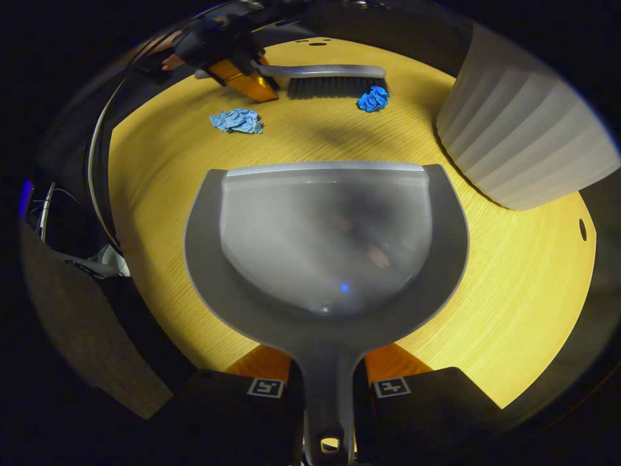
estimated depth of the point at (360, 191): 6.2 in
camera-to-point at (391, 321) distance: 4.4 in
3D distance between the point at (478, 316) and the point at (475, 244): 3.0 in
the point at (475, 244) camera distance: 5.7 in
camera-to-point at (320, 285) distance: 5.7 in
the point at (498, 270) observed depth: 5.2 in
